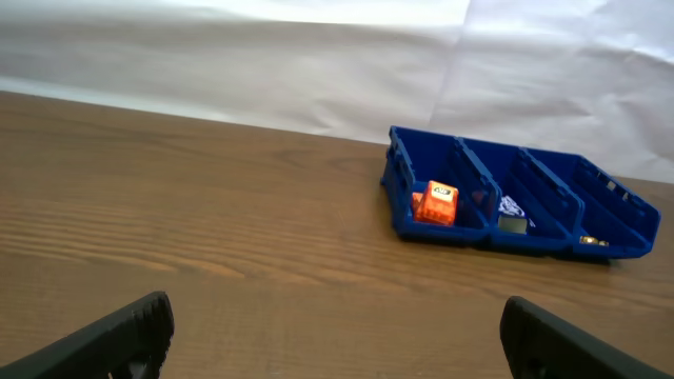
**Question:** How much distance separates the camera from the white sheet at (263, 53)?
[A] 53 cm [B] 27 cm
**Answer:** A

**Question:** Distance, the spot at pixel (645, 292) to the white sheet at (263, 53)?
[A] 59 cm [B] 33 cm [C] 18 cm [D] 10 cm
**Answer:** A

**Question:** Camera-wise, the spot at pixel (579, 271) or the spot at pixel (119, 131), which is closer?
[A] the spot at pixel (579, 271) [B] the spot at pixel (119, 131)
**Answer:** A

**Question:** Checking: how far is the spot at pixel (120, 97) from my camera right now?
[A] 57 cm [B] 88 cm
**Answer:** A

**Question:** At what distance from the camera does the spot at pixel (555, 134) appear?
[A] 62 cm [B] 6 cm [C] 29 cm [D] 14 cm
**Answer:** A

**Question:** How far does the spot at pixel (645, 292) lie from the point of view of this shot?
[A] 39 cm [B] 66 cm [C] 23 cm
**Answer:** A

